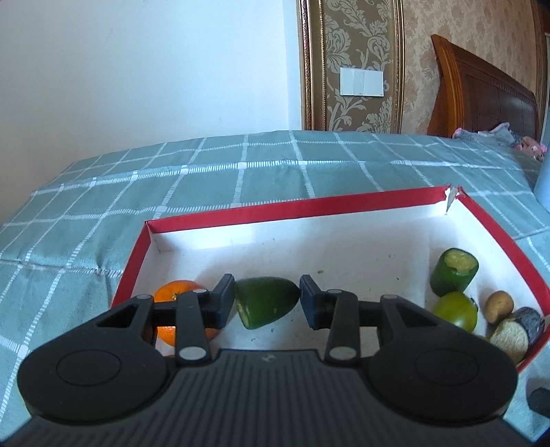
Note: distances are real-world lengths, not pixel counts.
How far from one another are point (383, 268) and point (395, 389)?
0.521ft

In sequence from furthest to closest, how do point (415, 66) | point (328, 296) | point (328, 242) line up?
point (415, 66) → point (328, 242) → point (328, 296)

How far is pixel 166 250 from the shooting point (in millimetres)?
217

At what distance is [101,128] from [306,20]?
0.654m

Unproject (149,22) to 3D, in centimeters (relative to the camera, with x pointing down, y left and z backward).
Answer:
(-53.8, 32.8, -49.6)

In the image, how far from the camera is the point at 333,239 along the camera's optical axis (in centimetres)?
21.9

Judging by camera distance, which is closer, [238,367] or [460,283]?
[238,367]

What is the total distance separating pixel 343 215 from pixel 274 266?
0.078 meters

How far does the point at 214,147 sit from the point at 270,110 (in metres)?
0.364

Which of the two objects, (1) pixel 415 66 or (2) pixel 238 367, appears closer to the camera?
(2) pixel 238 367

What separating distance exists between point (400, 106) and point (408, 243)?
783 millimetres

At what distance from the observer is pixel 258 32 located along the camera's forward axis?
604 millimetres

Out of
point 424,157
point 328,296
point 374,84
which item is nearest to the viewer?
point 328,296

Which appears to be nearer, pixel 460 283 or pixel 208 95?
pixel 460 283

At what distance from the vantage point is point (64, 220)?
0.279 metres

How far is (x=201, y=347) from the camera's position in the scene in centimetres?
6.3

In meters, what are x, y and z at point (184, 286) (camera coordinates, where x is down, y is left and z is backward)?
(0.041, 0.049, -0.142)

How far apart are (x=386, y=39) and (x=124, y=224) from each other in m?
0.889

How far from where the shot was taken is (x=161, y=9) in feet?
1.594

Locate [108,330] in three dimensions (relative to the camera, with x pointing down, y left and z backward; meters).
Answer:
(0.035, 0.049, -0.062)

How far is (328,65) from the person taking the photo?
631mm

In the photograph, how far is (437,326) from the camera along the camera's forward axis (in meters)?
0.064

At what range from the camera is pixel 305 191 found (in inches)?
12.01
